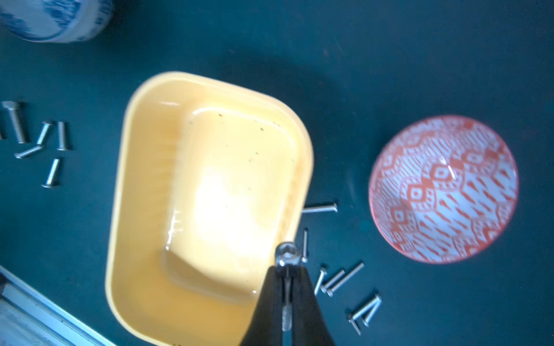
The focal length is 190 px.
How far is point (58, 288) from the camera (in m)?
0.276
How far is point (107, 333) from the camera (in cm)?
27.9
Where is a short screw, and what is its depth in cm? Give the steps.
Position in the image: (322, 269)
Endpoints: (317, 293), (324, 267)
Span in pixels = √((324 - 317)² + (293 - 267)²) = 27 px
Actual span ≈ 3.3 cm
Distance = focal length × actual span / span in pixels = 190 × 3.3 / 27 = 23.2 cm
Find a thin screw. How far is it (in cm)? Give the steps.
Position in the image: (349, 275)
Endpoints: (328, 294), (362, 262)
Span in pixels = √((362 - 328)² + (294 - 262)²) = 47 px
Actual span ≈ 5.8 cm
Distance = focal length × actual span / span in pixels = 190 × 5.8 / 47 = 23.4 cm
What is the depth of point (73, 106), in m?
0.242
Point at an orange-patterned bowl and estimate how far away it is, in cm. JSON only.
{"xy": [443, 180], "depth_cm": 19.3}
